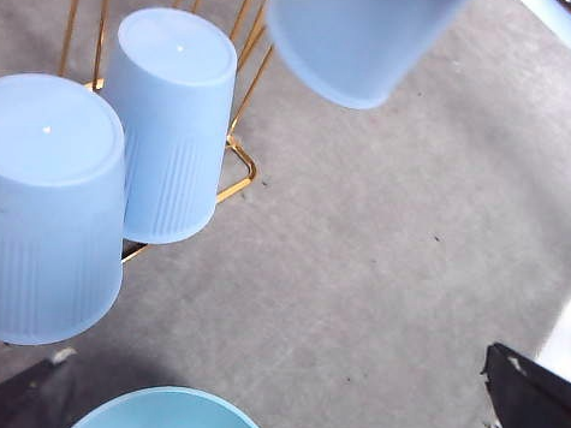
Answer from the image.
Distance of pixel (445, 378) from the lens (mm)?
409mm
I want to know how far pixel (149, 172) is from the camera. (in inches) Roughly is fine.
11in
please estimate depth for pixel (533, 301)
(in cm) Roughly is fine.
50cm
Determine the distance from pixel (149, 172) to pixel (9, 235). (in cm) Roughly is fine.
8cm
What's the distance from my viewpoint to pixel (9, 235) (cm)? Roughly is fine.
21cm
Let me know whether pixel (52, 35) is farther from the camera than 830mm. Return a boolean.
false
